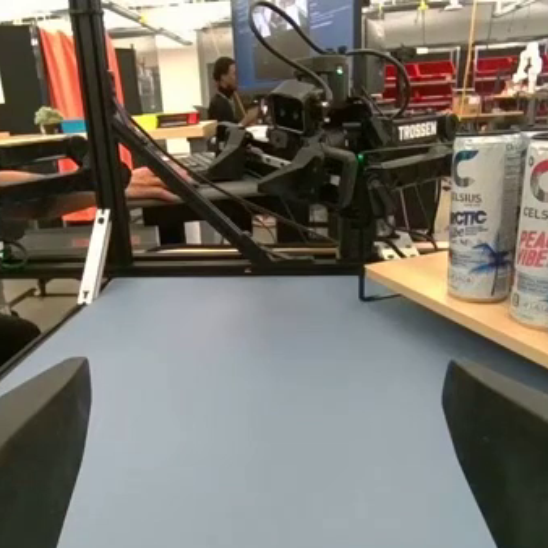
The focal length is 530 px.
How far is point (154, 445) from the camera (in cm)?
43.4
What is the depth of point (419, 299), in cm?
57.4
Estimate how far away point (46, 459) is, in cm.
8.3
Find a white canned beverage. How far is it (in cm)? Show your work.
Pixel: (487, 153)
Endpoints: (481, 301), (489, 134)
Apparent size = sqrt((489 - 481)**2 + (301 - 134)**2) = 167 px
True size ~ 16.0 cm
Distance from the camera = focal length * true size / apparent size = 530 * 16.0 / 167 = 50.8 cm
